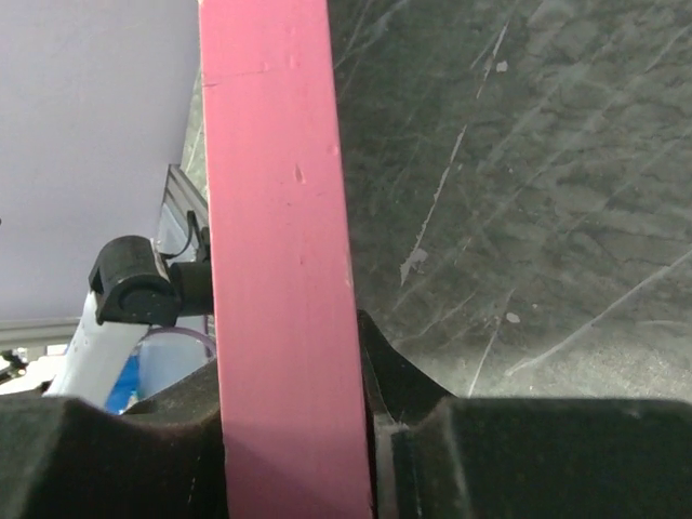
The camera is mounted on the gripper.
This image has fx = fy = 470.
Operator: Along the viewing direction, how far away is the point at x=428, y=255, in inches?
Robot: 12.3 in
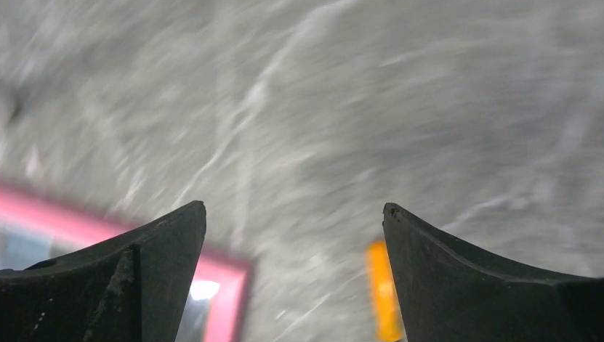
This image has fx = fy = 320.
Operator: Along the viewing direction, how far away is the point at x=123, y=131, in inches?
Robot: 10.8 in
